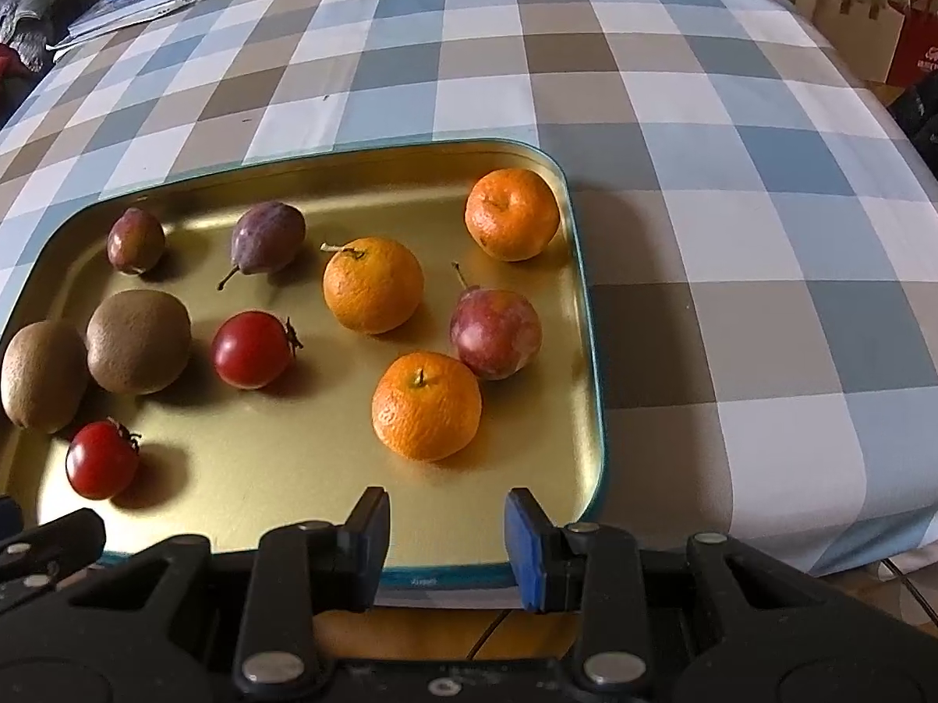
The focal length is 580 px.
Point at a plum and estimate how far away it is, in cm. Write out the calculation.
Pixel: (495, 324)
Edge pixels: (450, 319), (539, 348)
Size in pixels = √((539 − 450)² + (348 − 319)²) = 94 px
True size ≈ 3.6 cm
Depth = focal length × true size / size in pixels = 580 × 3.6 / 94 = 22.2 cm
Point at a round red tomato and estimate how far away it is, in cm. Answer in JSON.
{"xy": [101, 461], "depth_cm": 22.0}
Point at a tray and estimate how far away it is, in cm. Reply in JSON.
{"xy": [235, 465], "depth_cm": 23.9}
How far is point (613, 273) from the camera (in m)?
0.266
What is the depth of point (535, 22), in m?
0.411
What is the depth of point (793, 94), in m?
0.332
